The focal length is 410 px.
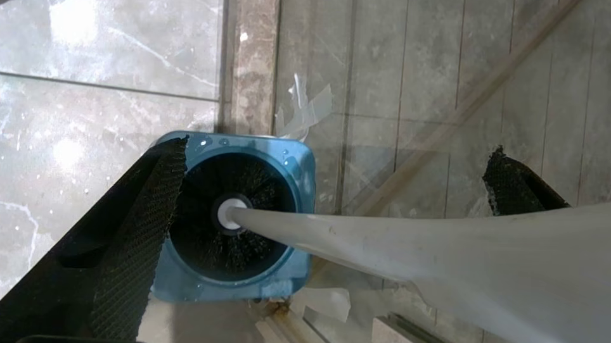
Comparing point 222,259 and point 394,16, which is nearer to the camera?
point 222,259

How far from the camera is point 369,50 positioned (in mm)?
442

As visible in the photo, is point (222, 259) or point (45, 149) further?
point (45, 149)

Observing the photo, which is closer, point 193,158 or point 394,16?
point 193,158

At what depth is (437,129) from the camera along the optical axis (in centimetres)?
48.5

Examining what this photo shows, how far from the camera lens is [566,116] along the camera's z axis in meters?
0.576

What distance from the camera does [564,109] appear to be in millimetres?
574

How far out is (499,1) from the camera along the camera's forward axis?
0.526 meters

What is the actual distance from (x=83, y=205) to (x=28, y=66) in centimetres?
12.9

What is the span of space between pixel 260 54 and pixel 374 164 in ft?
0.567

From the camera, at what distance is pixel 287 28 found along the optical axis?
1.221ft

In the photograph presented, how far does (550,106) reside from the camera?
0.563m

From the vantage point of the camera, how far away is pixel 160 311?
39.1 cm

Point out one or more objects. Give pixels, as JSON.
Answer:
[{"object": "toilet brush", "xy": [397, 248]}]

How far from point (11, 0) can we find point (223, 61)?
0.598 ft

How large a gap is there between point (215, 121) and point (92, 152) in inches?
4.55

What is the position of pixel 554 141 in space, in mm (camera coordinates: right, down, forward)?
(340, -42, 565)

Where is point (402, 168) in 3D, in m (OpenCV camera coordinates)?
(0.108, -0.005, 0.466)
